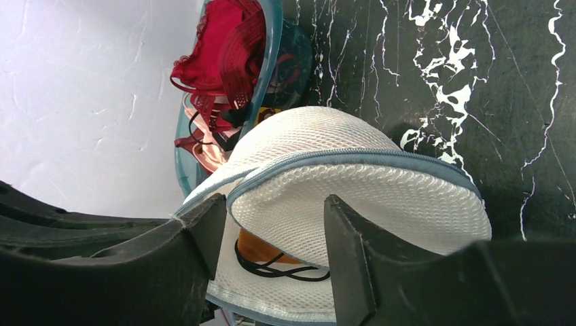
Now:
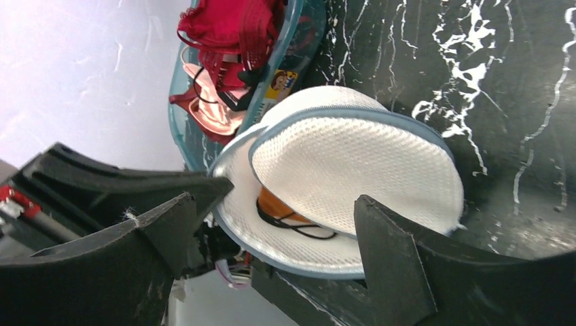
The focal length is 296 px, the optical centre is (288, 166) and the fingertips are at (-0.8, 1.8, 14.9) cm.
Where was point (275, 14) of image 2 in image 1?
[256, 54]
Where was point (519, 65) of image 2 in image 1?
[505, 83]
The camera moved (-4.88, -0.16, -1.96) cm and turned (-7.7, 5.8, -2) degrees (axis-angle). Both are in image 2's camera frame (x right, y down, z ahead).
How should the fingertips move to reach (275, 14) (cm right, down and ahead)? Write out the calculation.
In image 1: (256, 54)
Lens distortion: small
Without the rotation = (256, 54) rotated by (7.7, -5.8, 2) degrees = (227, 2)
Disparity in x = 227 − 275 = -48 px
Pixels from centre = 227 − 288 = -61 px
Depth = (focal length × move right − pixels from centre × move ahead) / disparity = (296 × (-4.88) − (-61) × (-1.96)) / (-48) = (-1444.48 − 119.56) / (-48) = -1564.04 / (-48) = 32.6 cm
Right of the camera = (x − centre x) × depth / focal length = (275 − 288) × 32.6 / 296 = -1.4 cm
Down from the camera = (y − centre y) × depth / focal length = (14 − 166) × 32.6 / 296 = -16.7 cm
Offset = (right, down, depth) − fingertips = (-1.4, -16.7, 32.6) − (-0.8, 1.8, 14.9) = (-0.6, -18.5, 17.7) cm
Between the fingers? no
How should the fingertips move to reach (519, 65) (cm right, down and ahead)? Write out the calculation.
In image 1: (505, 83)
Lens distortion: small
Without the rotation = (505, 83) rotated by (7.7, -5.8, 2) degrees = (474, 53)
Disparity in x = 474 − 519 = -45 px
Pixels from centre = 474 − 288 = 186 px
Depth = (focal length × move right − pixels from centre × move ahead) / disparity = (296 × (-4.88) − 186 × (-1.96)) / (-45) = (-1444.48 − (-364.56)) / (-45) = -1079.92 / (-45) = 24.0 cm
Right of the camera ≈ 19.0 cm
Down from the camera ≈ -8.3 cm
Offset = (right, down, depth) − fingertips = (19.0, -8.3, 24.0) − (-0.8, 1.8, 14.9) = (19.8, -10.1, 9.1) cm
Between the fingers? no
